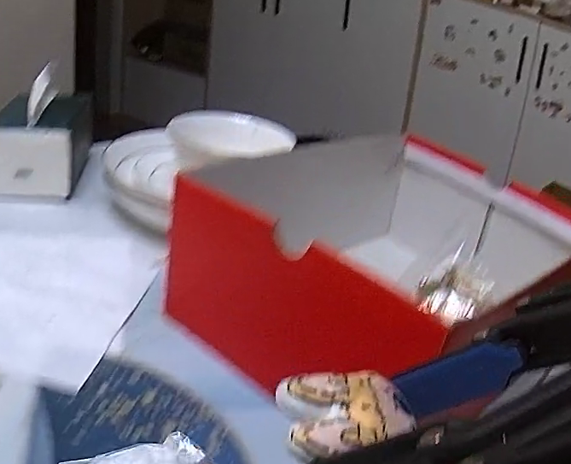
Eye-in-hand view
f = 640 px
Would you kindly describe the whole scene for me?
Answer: An open red box with a pale interior sits on a light-coloured table, with a shiny, crinkly item inside it. White dishes, a tissue box and a sheet of white paper are also on the table, and part of a gripper shows at the lower right. Pale cabinets with dark handles stand in the background.
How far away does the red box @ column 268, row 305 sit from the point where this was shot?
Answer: Seen from the camera, the red box @ column 268, row 305 lies at a depth of 38cm.
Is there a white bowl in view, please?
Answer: Yes, there is a white bowl in view.
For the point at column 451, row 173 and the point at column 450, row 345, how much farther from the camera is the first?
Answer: Measured from the camera, the point at column 451, row 173 sits behind the point at column 450, row 345 by 28cm.
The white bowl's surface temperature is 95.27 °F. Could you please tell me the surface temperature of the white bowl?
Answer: 95.27 °F
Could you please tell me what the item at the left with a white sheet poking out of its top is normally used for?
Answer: It looks like a tissue box, which is normally used to hold and dispense tissues.
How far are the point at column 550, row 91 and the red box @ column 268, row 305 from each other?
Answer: In the real scene, the point at column 550, row 91 and the red box @ column 268, row 305 are separated by 181cm, point to point.
